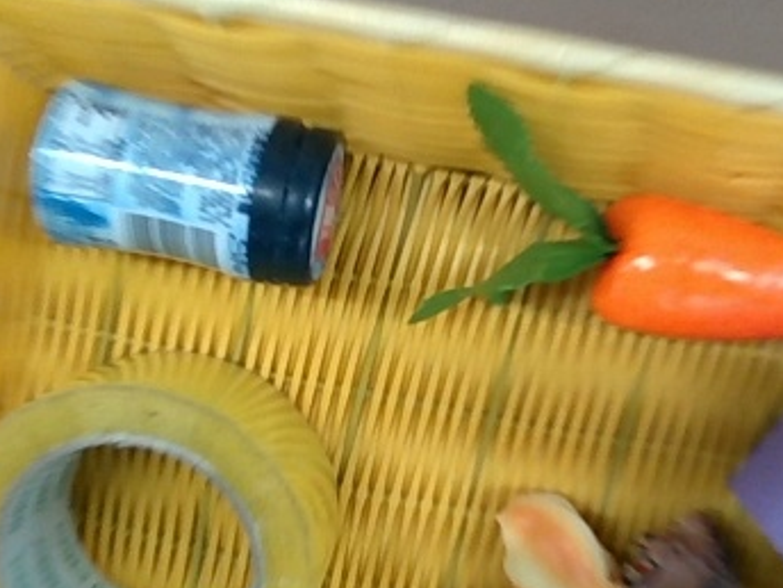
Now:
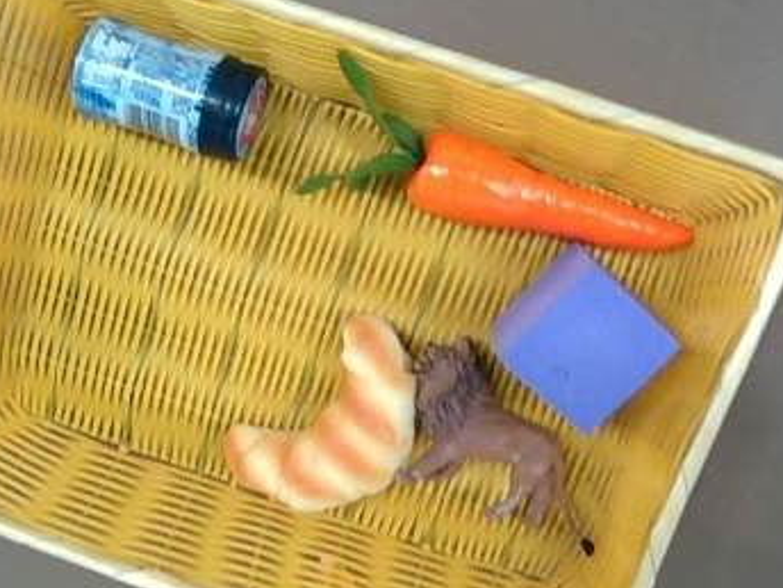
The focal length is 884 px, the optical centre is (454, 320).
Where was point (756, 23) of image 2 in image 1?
out of view
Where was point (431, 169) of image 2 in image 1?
[635, 262]
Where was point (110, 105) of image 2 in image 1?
[99, 221]
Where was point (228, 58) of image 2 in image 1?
[283, 122]
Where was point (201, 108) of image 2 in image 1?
[249, 207]
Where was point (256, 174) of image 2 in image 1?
[337, 297]
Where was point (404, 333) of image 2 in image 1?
[590, 514]
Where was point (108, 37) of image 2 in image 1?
[84, 111]
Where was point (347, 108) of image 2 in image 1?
[470, 178]
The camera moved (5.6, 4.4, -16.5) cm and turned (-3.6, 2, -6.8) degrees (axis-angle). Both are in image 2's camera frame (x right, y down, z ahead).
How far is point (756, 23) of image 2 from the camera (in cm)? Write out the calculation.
Same point in image 1: out of view, so can't triangulate
Estimated depth ~ 43.5 cm
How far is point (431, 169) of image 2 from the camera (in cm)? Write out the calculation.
Same point in image 1: (635, 262)
Lens distortion: small
With the camera's turn undone = (635, 262) rotated by (3.6, -2, 6.8) degrees = (613, 227)
Shift in x = 613 - 431 = 182 px
Pixels from centre = 613 - 454 = 159 px
Depth = (focal length * move right - pixels from centre * move ahead) / shift = (884 * 5.6 - 159 * (-16.5)) / 182 = (4950.4 - (-2623.5)) / 182 = 7573.9 / 182 = 41.6 cm
